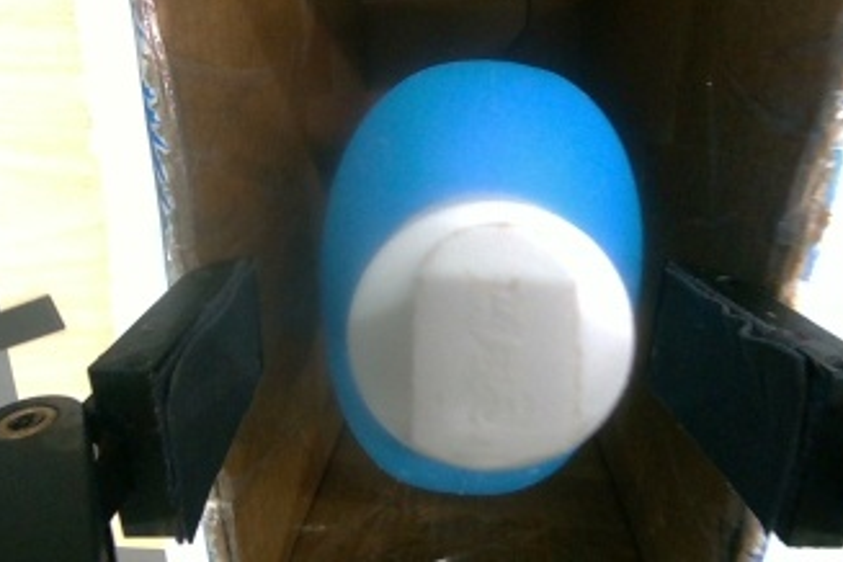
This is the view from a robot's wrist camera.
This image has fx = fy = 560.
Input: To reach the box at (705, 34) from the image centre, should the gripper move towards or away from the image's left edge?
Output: away from
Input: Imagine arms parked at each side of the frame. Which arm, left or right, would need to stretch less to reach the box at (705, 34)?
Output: right
